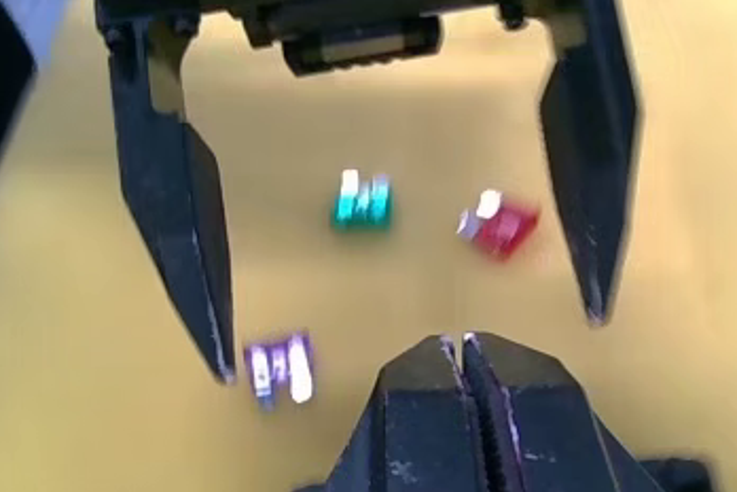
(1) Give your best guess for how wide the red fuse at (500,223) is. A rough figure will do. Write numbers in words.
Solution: Two centimetres.
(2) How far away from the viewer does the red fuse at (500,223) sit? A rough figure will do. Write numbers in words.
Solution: Twenty-five centimetres.
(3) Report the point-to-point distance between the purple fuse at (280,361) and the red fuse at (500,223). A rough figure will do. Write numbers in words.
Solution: Eight centimetres.
